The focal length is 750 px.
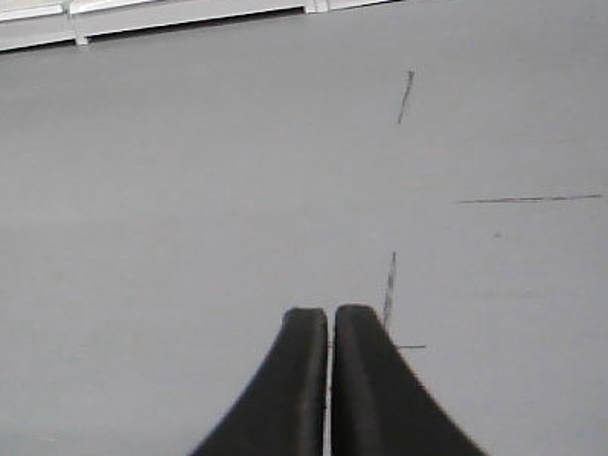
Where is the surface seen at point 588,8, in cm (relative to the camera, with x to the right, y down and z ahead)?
(84.8, -65.4, 219.1)

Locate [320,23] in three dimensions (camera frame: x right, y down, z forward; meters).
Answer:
(0.057, -0.708, 2.567)

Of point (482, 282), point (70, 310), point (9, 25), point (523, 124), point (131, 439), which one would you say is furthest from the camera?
point (9, 25)

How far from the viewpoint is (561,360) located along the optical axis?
4.026 ft

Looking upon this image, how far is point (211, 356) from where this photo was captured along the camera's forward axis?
1407mm

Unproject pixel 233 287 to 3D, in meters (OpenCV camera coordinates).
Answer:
(-0.142, 0.120, 1.545)

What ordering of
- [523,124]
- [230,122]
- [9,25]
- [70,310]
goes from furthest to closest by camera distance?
[9,25] > [230,122] > [523,124] > [70,310]

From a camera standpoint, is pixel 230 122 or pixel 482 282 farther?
pixel 230 122

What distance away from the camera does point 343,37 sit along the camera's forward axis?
2.437 meters

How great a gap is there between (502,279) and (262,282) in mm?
470

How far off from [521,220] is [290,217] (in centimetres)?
50.4

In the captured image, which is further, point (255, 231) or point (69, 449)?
point (255, 231)

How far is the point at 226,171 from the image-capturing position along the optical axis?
190.2 cm

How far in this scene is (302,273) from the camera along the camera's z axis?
1532mm

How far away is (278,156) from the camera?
6.260 ft

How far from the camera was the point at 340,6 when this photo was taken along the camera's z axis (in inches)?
103.08

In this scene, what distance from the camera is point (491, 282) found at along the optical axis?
139.7 centimetres

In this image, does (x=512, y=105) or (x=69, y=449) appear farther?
(x=512, y=105)

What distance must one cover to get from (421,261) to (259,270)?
334 millimetres

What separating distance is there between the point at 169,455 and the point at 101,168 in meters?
1.068

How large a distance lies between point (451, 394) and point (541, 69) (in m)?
1.085

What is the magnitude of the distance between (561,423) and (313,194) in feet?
2.602

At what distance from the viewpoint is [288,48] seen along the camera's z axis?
2.488m
